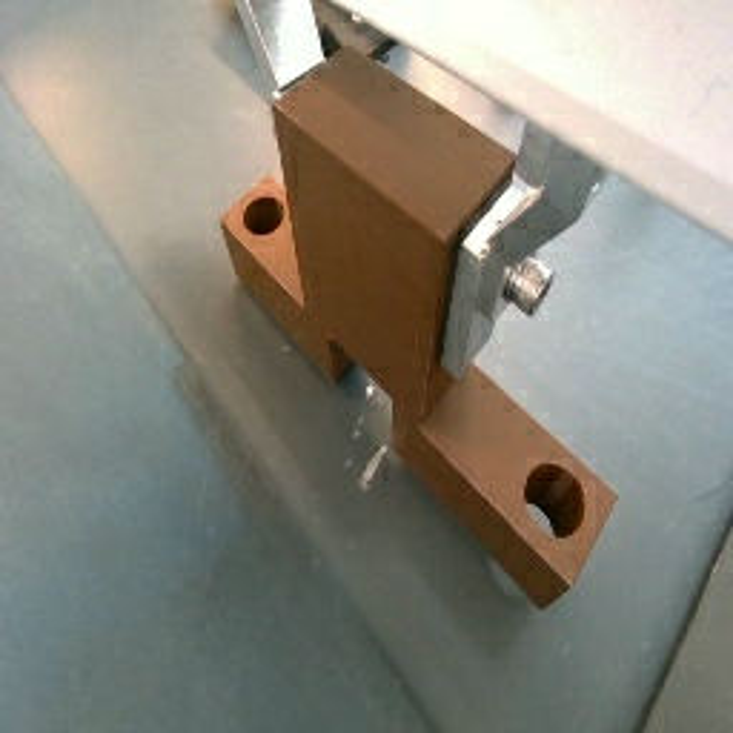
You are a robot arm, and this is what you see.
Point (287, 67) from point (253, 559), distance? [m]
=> about 0.119 meters
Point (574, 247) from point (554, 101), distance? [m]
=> about 0.195 meters
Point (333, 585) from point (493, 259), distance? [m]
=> about 0.114 meters
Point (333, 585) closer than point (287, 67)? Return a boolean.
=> false
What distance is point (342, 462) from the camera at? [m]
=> about 0.195 meters
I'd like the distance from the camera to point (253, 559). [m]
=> about 0.152 meters
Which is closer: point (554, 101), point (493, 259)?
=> point (554, 101)
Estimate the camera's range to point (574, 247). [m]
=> about 0.243 meters
